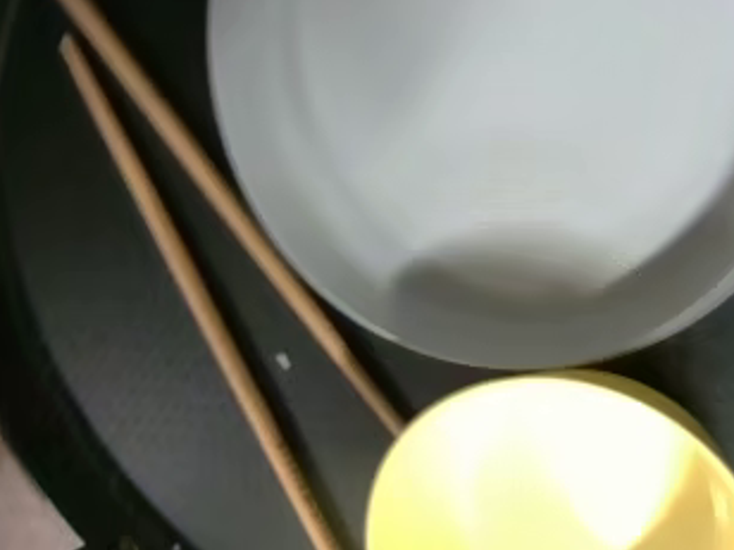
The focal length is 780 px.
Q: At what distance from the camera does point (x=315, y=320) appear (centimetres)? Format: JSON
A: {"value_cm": 28.5}
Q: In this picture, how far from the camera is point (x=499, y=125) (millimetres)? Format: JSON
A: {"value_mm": 240}
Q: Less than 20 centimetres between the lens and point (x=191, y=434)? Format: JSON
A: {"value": false}
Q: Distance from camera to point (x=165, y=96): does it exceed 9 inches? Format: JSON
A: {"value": true}
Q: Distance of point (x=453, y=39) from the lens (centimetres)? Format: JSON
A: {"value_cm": 24.2}
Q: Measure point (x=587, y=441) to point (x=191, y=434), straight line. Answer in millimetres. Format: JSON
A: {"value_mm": 164}
